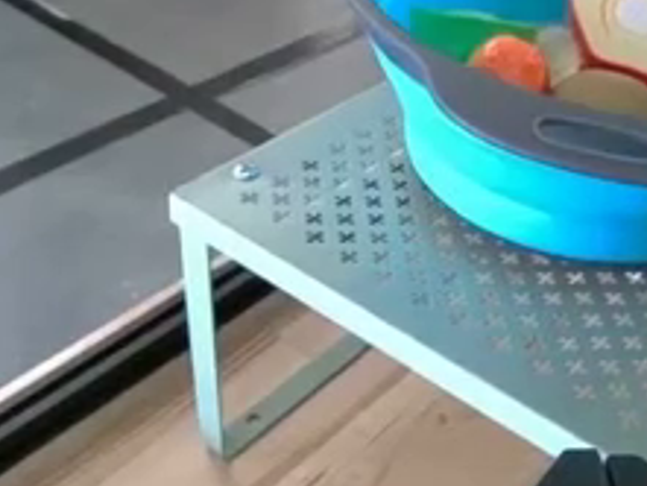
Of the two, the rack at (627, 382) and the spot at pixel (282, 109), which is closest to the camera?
The rack at (627, 382) sits closer.
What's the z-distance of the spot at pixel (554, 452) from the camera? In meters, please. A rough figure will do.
I'd estimate 0.27 m.
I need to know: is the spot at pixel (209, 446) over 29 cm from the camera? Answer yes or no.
Yes.
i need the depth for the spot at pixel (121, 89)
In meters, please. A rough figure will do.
About 2.41 m.
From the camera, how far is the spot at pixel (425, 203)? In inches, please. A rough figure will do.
The camera is 14 in from the spot at pixel (425, 203).
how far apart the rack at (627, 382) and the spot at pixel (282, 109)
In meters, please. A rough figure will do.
Looks like 2.11 m.
